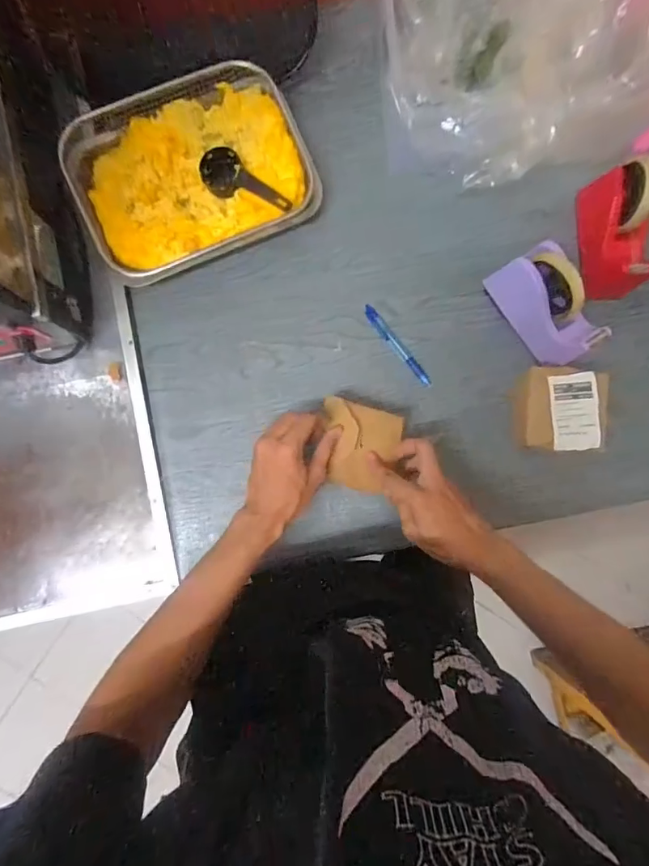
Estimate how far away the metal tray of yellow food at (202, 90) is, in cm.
60.4
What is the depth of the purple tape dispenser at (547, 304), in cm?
58.8
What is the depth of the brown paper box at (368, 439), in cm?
55.7
